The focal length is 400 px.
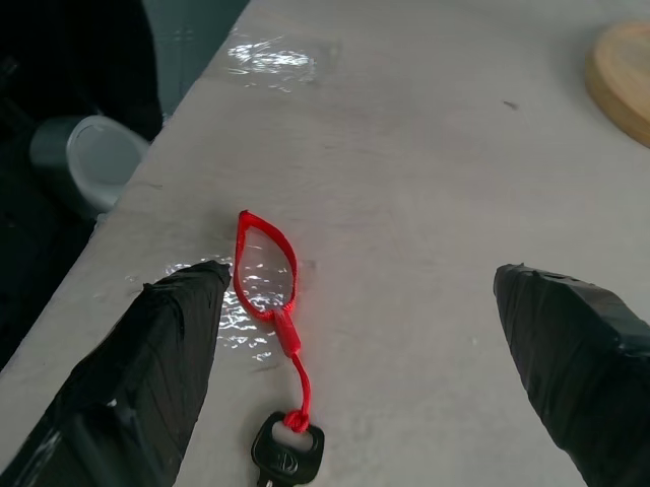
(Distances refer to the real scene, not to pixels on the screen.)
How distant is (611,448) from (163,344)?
0.247 ft

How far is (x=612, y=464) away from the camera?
64mm

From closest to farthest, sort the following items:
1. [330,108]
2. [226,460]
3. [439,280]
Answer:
[226,460], [439,280], [330,108]

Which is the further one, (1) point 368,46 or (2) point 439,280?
(1) point 368,46

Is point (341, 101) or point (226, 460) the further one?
point (341, 101)

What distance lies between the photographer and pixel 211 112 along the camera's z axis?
8.61 inches

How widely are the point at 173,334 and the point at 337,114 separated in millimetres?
183

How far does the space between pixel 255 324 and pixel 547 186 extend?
0.166 metres

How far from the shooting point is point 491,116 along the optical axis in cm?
23.4

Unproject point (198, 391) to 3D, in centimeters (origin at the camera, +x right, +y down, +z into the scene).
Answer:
(-2.5, 3.1, 8.4)

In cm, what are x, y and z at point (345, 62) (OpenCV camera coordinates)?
(1.7, -11.4, 25.1)

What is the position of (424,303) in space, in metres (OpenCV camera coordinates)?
(0.044, 0.026, 0.169)

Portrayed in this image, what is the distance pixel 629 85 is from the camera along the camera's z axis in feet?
0.791

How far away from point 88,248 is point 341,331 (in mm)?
113

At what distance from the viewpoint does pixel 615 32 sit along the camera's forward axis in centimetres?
26.9

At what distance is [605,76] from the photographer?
24.5cm

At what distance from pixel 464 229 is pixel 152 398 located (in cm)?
16.3

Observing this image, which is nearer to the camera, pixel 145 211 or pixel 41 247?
pixel 145 211

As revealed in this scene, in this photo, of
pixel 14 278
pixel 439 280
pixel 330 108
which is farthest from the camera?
pixel 14 278

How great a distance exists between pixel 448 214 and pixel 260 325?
10.4cm

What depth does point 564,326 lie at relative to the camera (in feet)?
0.247

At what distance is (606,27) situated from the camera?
0.964 ft

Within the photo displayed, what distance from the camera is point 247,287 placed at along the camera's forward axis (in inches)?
6.58
